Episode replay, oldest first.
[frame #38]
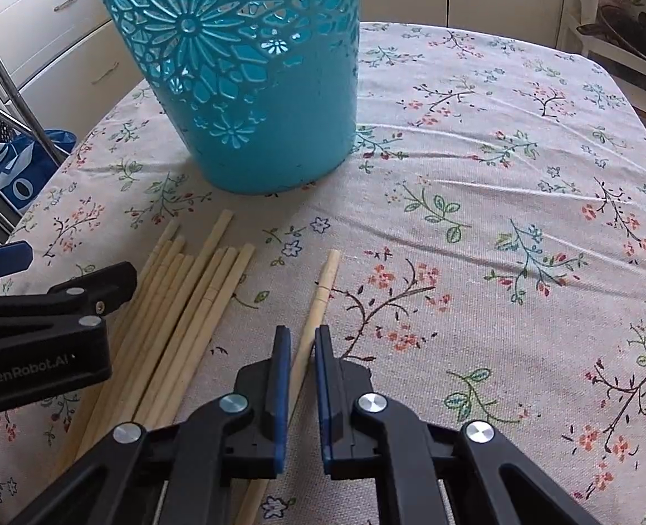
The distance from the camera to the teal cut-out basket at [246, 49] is 4.2 inches.
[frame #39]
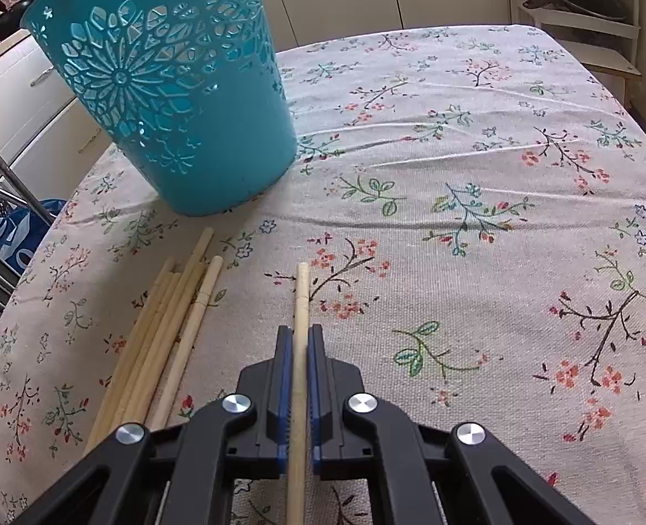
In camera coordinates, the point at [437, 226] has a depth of 5.9 inches.
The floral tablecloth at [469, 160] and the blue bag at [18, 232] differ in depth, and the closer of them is the floral tablecloth.
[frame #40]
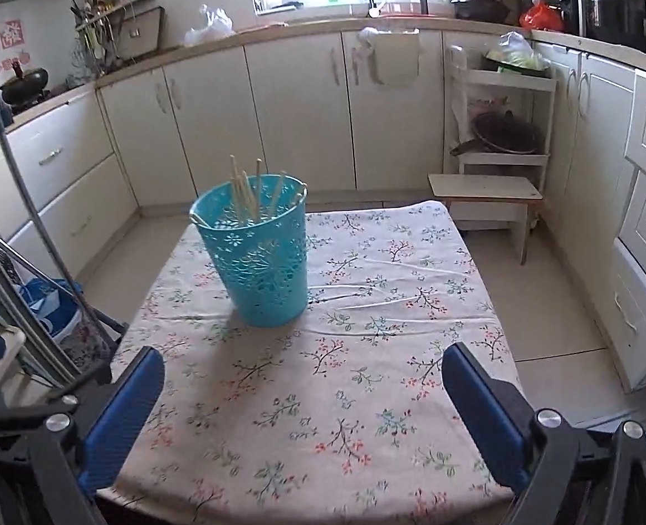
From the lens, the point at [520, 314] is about 35.4 inches away.
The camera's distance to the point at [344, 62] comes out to 43.3 inches.
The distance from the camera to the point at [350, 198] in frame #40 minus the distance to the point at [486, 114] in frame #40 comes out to 15.2 inches.
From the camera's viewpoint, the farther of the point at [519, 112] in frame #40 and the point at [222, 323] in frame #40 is the point at [519, 112] in frame #40.
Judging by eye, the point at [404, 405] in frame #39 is 4.2 inches from the camera.
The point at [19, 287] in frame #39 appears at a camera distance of 8.3 inches.
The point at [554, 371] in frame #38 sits 4.3 inches from the camera.
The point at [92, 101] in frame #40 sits 45.7 inches from the camera.
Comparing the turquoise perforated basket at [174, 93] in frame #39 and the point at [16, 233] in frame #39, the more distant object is the point at [16, 233] in frame #39.
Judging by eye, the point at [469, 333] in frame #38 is 4.9 inches from the camera.
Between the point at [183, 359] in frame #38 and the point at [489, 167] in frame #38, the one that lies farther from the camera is the point at [489, 167] in frame #38.
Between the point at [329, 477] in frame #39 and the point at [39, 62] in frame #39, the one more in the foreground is the point at [329, 477] in frame #39.
